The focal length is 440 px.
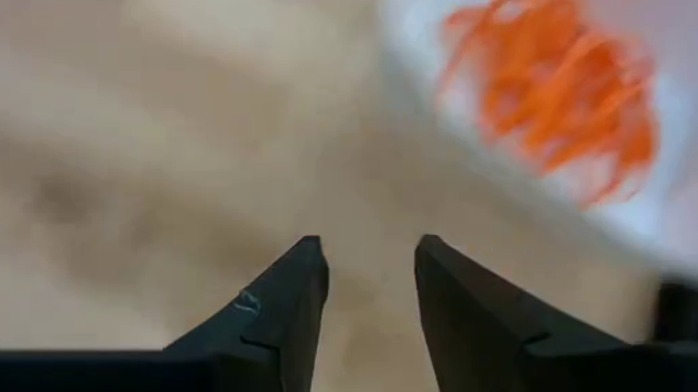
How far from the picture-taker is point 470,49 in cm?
24.4

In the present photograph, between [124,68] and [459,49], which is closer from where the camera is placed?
[124,68]

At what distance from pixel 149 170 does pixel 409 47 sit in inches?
5.93

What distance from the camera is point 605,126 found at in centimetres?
23.9

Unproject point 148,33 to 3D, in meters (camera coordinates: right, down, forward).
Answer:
(-0.103, -0.083, 0.221)

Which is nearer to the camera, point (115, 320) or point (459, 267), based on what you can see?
point (459, 267)

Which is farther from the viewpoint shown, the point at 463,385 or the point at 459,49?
the point at 459,49

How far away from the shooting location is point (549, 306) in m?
0.072

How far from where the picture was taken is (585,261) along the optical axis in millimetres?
244

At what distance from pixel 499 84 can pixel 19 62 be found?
9.55 inches

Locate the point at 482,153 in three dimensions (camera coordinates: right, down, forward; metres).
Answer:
(0.071, -0.023, 0.237)

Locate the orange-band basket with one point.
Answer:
(665, 213)

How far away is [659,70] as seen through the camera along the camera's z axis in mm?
264

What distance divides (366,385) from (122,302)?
0.396 feet

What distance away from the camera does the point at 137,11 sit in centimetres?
22.2

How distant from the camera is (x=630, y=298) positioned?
0.246 metres

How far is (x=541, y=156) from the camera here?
0.235m

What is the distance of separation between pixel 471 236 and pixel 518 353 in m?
0.179
